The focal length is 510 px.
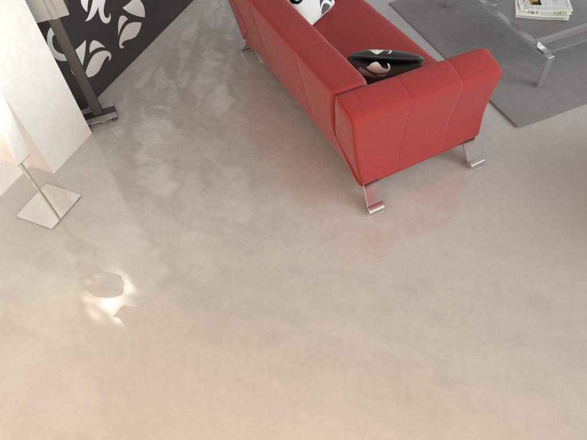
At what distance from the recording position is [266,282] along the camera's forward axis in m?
2.66

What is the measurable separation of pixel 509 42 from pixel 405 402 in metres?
2.86

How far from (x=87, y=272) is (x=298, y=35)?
1.73 metres

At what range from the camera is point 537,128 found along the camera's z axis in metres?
3.24

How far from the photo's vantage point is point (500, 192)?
2.94 m

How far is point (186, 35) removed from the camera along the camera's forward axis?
163 inches

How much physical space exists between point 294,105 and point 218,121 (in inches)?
21.1

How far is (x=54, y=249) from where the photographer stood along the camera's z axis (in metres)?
2.89

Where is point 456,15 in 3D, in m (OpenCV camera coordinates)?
(1.30, -1.64, 4.06)

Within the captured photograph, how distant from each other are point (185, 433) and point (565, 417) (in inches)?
64.3

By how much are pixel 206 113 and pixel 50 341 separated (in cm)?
179

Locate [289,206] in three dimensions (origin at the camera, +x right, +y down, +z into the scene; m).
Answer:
(-0.02, -0.08, 2.97)

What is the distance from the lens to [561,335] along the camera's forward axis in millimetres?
2387

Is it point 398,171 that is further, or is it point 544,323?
point 398,171

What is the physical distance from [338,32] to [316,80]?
97 cm

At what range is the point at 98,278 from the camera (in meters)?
2.75

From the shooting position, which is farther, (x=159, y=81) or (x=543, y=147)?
(x=159, y=81)

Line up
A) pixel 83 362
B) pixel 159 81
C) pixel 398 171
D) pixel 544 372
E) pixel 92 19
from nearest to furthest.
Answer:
pixel 544 372, pixel 83 362, pixel 398 171, pixel 92 19, pixel 159 81

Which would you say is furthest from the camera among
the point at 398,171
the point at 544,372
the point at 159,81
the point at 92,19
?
the point at 159,81

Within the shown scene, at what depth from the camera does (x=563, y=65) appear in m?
3.59

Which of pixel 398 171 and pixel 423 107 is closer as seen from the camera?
pixel 423 107

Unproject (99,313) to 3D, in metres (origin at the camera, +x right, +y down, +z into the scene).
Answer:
(-1.00, 0.48, 2.61)

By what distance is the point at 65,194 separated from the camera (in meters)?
3.13
